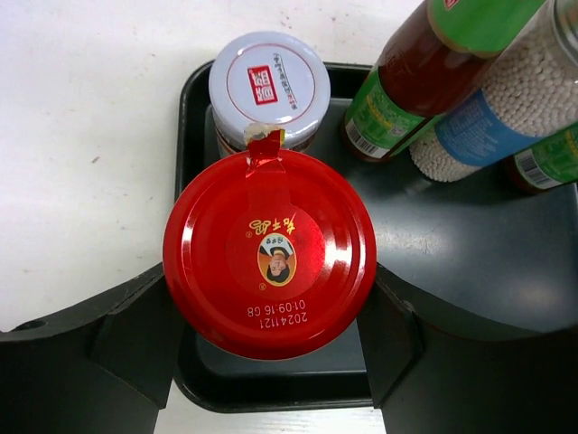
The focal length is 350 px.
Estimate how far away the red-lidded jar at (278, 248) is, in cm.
10.6
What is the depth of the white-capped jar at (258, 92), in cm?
17.5
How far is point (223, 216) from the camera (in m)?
0.105
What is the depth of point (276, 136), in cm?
10.7
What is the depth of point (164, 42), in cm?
27.6
